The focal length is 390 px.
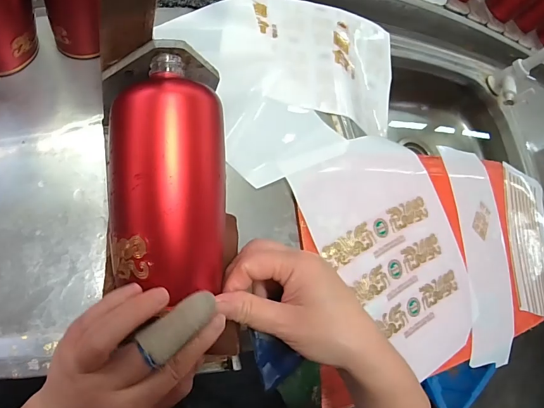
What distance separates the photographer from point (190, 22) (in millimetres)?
447

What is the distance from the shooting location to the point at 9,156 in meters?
0.318

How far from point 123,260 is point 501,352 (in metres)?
0.526

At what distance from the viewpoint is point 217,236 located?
0.271 meters

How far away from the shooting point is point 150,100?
25.1cm

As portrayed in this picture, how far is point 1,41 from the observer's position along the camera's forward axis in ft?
0.977

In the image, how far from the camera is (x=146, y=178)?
24.8 cm

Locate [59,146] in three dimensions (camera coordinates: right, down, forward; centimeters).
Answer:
(-20.4, -6.2, 34.1)

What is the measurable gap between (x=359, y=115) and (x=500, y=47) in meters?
0.571

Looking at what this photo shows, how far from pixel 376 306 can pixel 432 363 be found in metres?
0.116

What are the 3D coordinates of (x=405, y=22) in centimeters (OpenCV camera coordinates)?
(25.4, -32.7, 62.3)

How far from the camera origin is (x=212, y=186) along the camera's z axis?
0.273 meters

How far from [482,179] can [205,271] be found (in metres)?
0.483

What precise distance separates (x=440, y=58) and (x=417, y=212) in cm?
33.0

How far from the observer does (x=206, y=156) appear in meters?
0.269

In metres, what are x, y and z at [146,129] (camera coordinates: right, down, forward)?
(-0.082, -0.052, 0.250)

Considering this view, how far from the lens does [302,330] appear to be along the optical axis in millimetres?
250
